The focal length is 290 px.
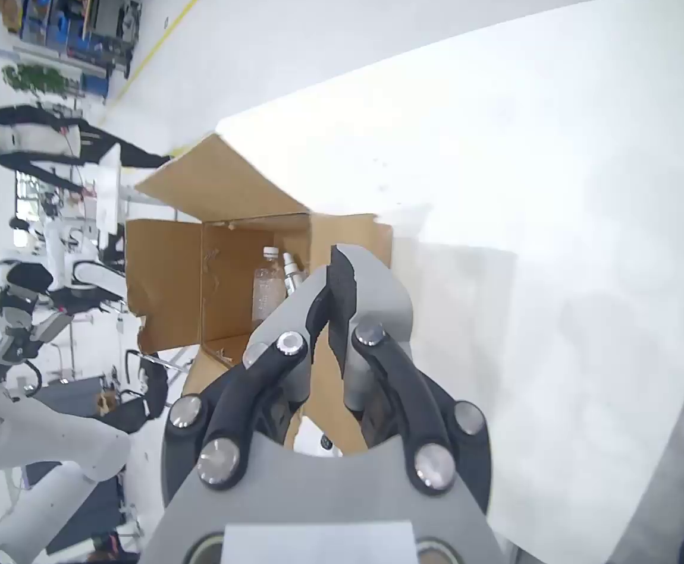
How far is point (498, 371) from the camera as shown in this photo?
333 millimetres

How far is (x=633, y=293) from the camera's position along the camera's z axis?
0.25m

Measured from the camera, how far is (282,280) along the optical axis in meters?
0.55

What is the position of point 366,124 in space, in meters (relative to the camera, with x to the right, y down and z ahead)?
(0.035, -0.247, 0.435)

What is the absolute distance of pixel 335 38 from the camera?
124.0 centimetres

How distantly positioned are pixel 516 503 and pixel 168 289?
0.58 meters

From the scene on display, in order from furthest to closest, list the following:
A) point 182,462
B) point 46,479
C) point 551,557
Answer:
point 46,479 > point 551,557 > point 182,462

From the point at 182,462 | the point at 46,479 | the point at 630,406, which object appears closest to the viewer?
the point at 182,462

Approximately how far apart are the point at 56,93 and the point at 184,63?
4706mm

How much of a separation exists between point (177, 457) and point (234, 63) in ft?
8.16

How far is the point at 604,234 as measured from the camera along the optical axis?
0.847 ft

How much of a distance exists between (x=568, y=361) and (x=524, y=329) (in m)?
0.05

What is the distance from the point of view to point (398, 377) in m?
0.07

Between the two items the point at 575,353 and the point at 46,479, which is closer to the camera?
the point at 575,353

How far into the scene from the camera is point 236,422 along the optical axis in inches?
2.57

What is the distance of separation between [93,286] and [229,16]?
2.19m

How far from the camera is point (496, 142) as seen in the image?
0.31 metres

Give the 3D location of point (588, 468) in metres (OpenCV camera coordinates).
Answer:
(0.246, 0.187, 0.275)

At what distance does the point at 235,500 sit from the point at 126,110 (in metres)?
5.82

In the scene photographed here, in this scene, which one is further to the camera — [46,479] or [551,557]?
[46,479]

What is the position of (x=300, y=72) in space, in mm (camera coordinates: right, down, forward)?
(-224, -1096, 1413)

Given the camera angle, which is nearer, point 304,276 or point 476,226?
point 476,226

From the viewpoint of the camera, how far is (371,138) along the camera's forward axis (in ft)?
1.41
